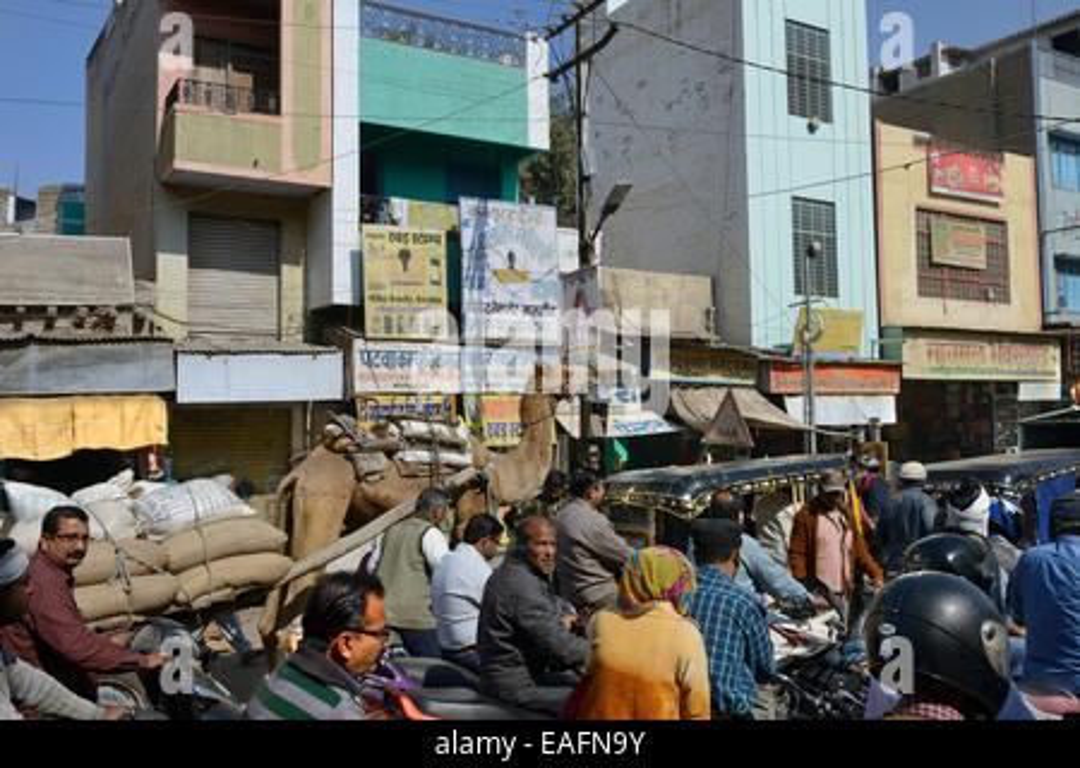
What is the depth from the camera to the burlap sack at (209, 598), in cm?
671.9
